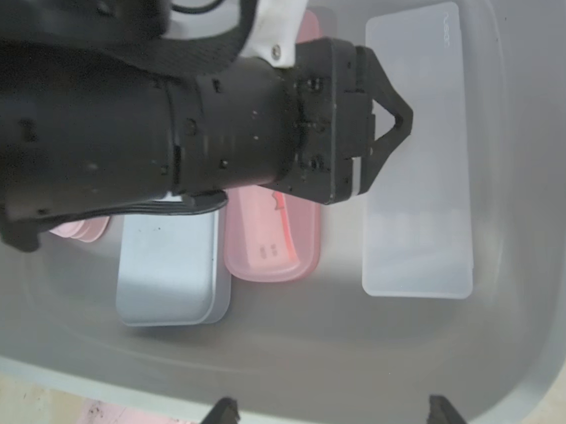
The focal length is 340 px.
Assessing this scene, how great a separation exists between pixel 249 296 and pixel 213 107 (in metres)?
0.179

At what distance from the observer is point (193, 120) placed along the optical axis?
0.371 feet

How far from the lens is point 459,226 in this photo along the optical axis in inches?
7.97

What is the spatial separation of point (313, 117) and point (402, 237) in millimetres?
117

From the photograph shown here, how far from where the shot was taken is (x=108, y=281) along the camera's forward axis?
0.333m

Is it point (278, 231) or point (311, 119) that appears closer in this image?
point (311, 119)

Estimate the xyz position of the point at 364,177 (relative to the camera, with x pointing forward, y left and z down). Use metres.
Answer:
(0.154, -0.039, -0.015)

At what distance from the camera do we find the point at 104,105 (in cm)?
9.7

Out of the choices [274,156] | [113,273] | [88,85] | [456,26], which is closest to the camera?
[88,85]

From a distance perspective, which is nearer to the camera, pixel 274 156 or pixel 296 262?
pixel 274 156

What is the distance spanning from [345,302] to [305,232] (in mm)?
56

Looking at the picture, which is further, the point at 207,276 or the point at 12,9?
the point at 207,276

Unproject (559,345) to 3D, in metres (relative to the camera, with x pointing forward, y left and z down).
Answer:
(0.121, -0.113, 0.051)

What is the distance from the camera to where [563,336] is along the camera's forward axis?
12.0 centimetres

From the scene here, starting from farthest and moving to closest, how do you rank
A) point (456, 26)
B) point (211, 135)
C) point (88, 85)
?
point (456, 26), point (211, 135), point (88, 85)

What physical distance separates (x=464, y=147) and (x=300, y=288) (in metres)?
0.150

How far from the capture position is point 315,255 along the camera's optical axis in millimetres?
247

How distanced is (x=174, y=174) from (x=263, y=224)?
0.151 meters

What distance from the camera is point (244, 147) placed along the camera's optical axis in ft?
0.418

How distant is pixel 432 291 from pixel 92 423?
0.263 metres

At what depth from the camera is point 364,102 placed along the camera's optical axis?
14.3cm

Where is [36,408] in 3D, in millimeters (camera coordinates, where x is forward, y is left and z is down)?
(342, 219, 166)

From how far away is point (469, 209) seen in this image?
203mm
